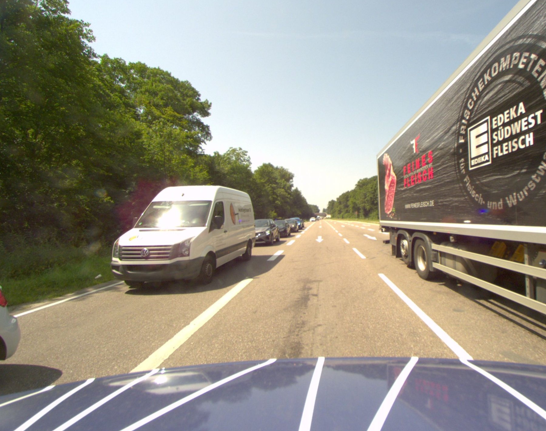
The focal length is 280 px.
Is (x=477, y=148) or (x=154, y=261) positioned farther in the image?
(x=154, y=261)

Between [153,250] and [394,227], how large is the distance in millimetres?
6331

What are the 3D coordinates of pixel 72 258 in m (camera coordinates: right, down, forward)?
(-6.32, 1.40, 10.24)

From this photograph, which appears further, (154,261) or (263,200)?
(263,200)

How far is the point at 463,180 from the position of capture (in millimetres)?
3807

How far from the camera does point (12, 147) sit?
53.2 ft

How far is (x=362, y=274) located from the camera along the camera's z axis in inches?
293

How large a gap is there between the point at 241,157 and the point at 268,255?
60.6 m

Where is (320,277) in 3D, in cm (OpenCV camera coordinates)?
(136, 170, 747)

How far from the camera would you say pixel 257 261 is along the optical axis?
11.2m

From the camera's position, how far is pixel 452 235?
4.22 m

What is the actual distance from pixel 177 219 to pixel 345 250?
7.57m

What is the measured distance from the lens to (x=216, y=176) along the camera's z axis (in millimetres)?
41410

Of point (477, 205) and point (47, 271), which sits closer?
point (477, 205)

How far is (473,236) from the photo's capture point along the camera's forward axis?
369 centimetres

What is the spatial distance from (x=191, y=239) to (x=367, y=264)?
18.3 ft

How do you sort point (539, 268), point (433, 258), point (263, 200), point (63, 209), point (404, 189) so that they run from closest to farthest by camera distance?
point (539, 268)
point (433, 258)
point (404, 189)
point (63, 209)
point (263, 200)

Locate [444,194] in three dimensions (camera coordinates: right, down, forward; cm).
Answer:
(306, -38, 445)

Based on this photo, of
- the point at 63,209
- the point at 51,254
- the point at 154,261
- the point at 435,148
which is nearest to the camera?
the point at 435,148

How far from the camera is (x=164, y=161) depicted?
91.5 feet

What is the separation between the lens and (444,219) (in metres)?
4.51

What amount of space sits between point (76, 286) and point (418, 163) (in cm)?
904

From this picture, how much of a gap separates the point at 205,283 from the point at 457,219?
5.67 m
